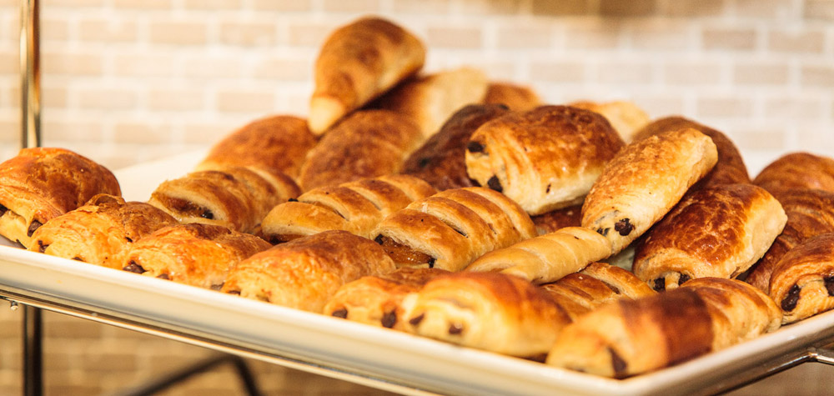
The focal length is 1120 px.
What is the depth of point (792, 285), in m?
0.57
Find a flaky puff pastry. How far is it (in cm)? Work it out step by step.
Position in the image: (665, 328)
Edges: (548, 356), (773, 303)
Apparent span = √((773 − 548)² + (356 − 303)²) = 231 px
True span ≈ 9.5 cm
Depth = focal length × true span / apparent span = 1120 × 9.5 / 231 = 46.1 cm
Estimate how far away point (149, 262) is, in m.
0.54
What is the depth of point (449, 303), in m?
0.46
